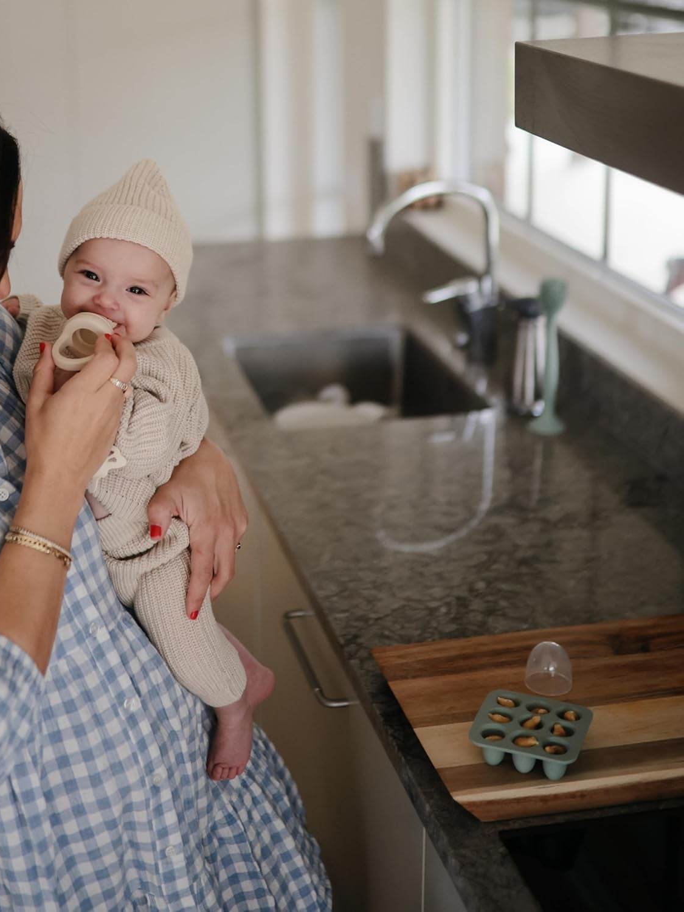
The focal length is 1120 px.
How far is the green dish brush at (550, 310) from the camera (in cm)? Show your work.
Edge pixels: (552, 277), (546, 435)
Actual size across the line of sight ≈ 29.0 cm
Size in the image = √((552 - 546)² + (435 - 277)²) = 158 px
Distance from the camera = focal length · actual size / size in the image = 1120 · 29.0 / 158 = 205.6 cm
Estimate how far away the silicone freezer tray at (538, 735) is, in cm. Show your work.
Edge pixels: (473, 720), (581, 748)
Actual size across the line of sight ≈ 11.5 cm
Size in the image = √((581 - 473)² + (748 - 720)²) = 112 px
Distance from the camera = focal length · actual size / size in the image = 1120 · 11.5 / 112 = 115.0 cm
